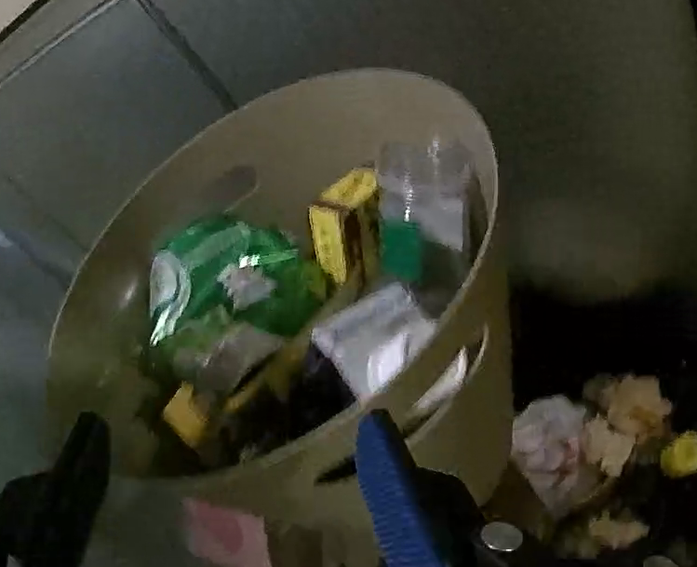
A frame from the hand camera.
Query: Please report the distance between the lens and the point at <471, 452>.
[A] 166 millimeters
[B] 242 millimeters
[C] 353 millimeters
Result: B
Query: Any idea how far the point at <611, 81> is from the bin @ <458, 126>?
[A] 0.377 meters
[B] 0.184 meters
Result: B
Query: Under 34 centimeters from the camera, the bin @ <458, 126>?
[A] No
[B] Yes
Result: B
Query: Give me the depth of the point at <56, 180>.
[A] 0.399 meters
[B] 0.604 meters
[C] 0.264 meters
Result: B
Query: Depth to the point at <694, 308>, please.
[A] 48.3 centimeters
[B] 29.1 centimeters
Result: A
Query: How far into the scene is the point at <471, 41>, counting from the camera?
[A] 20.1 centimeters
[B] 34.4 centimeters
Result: B
